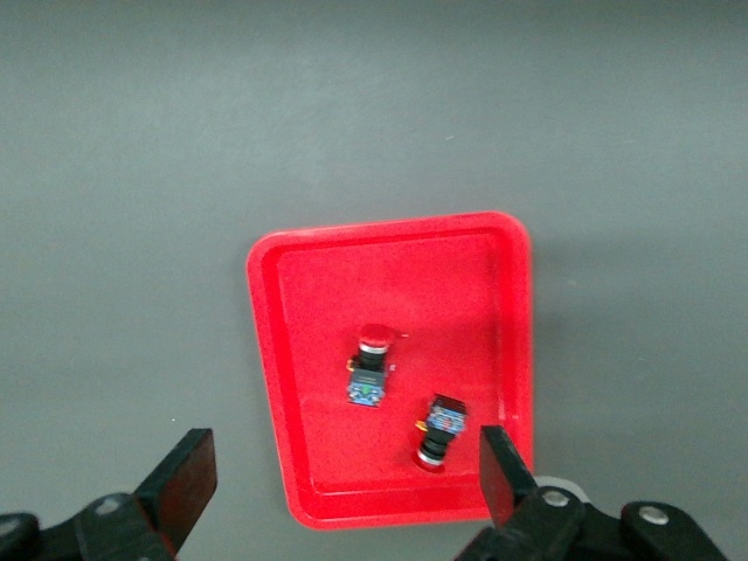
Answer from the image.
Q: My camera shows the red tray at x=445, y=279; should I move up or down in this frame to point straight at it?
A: up
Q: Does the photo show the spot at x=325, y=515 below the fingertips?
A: yes
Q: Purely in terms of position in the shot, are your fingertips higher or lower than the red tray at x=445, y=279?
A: lower
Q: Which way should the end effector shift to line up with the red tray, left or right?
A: right
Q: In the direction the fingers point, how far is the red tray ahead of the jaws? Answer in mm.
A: 296 millimetres
